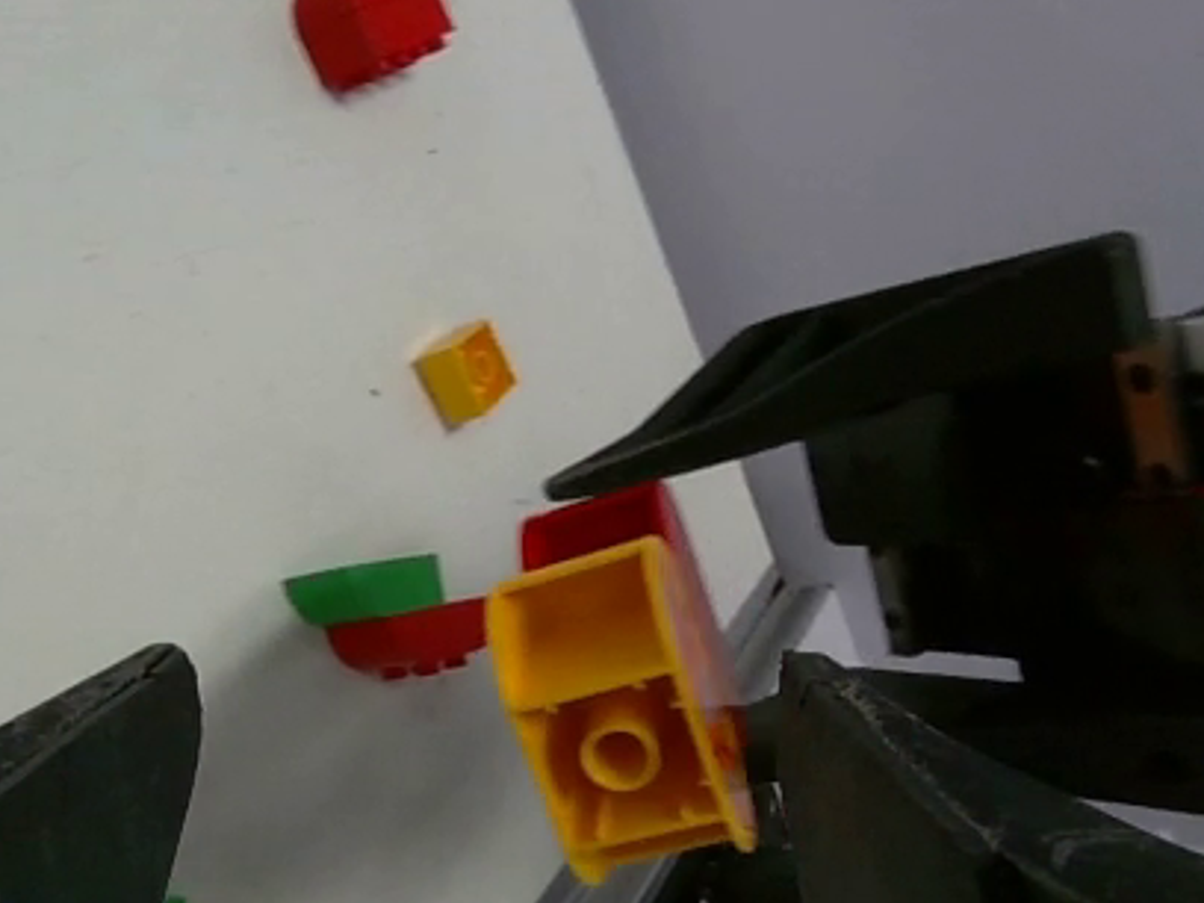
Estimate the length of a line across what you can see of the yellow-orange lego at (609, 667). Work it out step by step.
Physical size: about 5.7 cm
Edge pixels: (579, 559), (663, 855)
Apparent size = sqrt((663 - 579)^2 + (855 - 559)^2) = 308 px
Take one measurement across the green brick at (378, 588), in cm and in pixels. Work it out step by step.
Physical size: about 5.4 cm
Edge pixels: (290, 604), (441, 578)
Apparent size = sqrt((441 - 290)^2 + (604 - 578)^2) = 153 px
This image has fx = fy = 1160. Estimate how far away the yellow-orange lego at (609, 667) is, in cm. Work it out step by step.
Depth = focal length * physical size / apparent size = 1160 * 5.7 / 308 = 21.5 cm
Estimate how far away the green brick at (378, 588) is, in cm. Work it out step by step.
Depth = focal length * physical size / apparent size = 1160 * 5.4 / 153 = 40.9 cm
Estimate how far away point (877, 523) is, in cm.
28.3
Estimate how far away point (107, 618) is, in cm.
34.2
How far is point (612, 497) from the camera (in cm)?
24.7
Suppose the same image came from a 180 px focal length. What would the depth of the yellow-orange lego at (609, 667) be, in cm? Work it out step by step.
Depth = focal length * physical size / apparent size = 180 * 5.7 / 308 = 3.3 cm
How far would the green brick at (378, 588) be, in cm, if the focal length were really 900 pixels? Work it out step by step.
Depth = focal length * physical size / apparent size = 900 * 5.4 / 153 = 31.8 cm
